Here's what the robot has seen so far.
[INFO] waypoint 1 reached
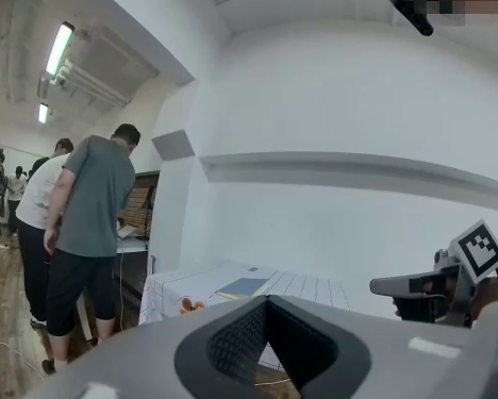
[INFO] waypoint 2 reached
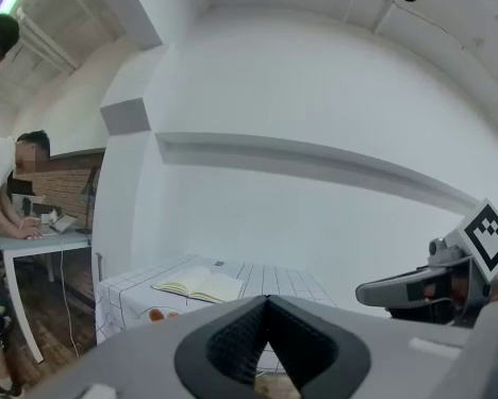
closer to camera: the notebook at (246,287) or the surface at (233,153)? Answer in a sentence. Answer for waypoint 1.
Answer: The notebook at (246,287) is the nearer one.
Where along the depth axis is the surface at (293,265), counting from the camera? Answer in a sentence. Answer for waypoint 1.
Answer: I'd estimate 92.9 cm.
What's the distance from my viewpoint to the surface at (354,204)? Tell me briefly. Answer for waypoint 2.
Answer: Close to 90.8 cm.
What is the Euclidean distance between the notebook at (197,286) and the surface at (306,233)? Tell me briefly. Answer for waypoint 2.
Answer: ~67.9 cm
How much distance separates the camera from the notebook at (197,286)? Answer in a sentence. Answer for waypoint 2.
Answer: The notebook at (197,286) sits about 52.7 cm away.
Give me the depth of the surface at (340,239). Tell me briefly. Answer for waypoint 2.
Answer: Approximately 88.5 cm.
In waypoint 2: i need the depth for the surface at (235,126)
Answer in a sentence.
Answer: That's 88.1 cm.
